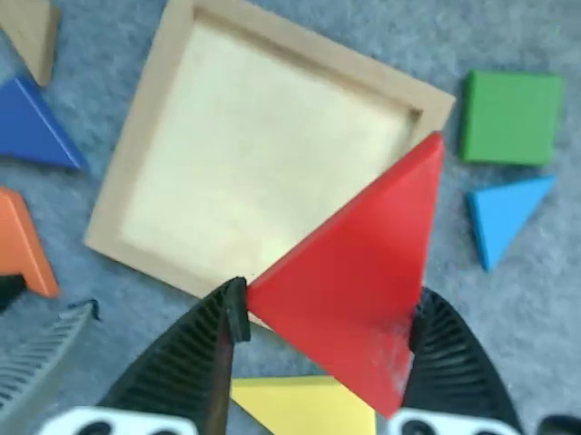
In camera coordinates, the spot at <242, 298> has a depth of 10.9 cm.
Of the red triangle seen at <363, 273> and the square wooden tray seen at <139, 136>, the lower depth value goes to the red triangle.
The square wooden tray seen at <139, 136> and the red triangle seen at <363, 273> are 11.8 cm apart.
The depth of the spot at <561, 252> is 17.5 cm.
